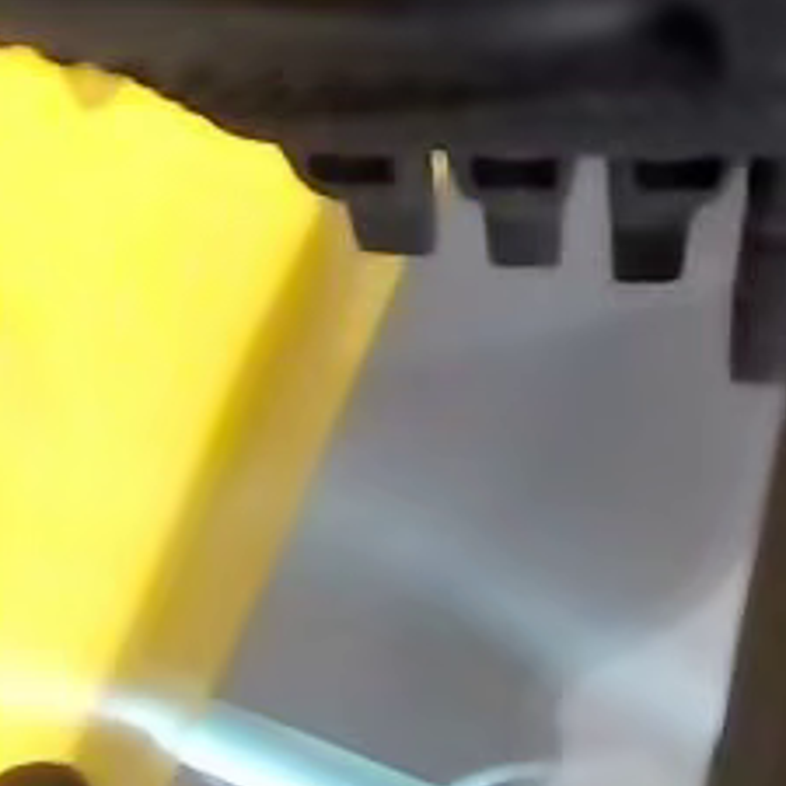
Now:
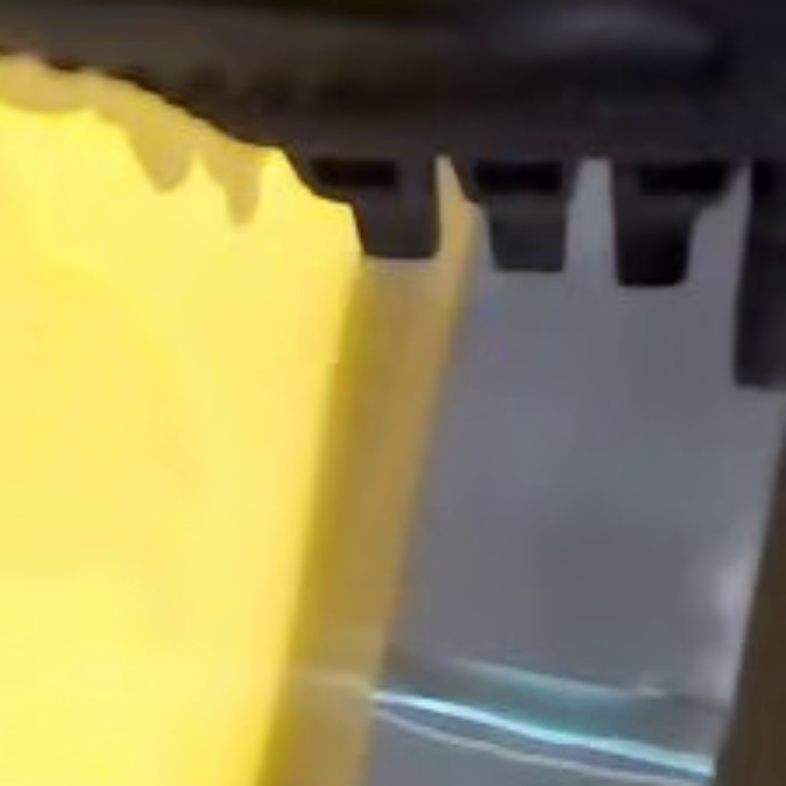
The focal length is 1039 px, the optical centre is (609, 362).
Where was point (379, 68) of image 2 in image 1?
on the gripper
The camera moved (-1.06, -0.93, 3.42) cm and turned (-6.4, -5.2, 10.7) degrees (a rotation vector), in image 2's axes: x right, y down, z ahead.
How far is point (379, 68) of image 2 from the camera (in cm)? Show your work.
Same point in image 1: it moves with the camera, so can't triangulate
Depth ≈ 6.1 cm
